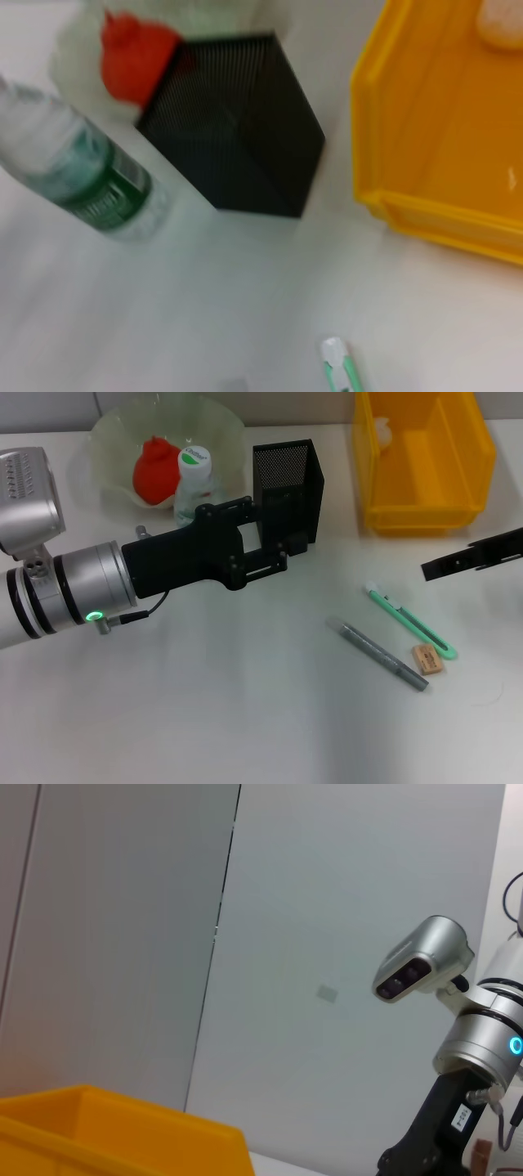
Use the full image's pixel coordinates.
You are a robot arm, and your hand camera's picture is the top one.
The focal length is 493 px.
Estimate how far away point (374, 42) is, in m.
0.242
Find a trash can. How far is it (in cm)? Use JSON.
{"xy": [433, 131], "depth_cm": 32.7}
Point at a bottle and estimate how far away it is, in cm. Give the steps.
Location: (82, 180)
Edges: (48, 199), (95, 127)
Size in pixels = √((95 − 48)² + (199 − 127)²) = 86 px
Physical size ≈ 5.6 cm
Distance = focal length × physical size / size in pixels = 493 × 5.6 / 86 = 32.1 cm
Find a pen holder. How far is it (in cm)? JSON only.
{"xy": [238, 123], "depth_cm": 27.1}
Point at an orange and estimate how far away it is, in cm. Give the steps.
Location: (135, 53)
Edges: (117, 100), (144, 21)
Size in pixels = √((144 − 117)² + (100 − 21)²) = 83 px
Physical size ≈ 7.2 cm
Distance = focal length × physical size / size in pixels = 493 × 7.2 / 83 = 42.8 cm
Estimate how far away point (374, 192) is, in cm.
26.5
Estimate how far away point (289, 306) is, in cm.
31.8
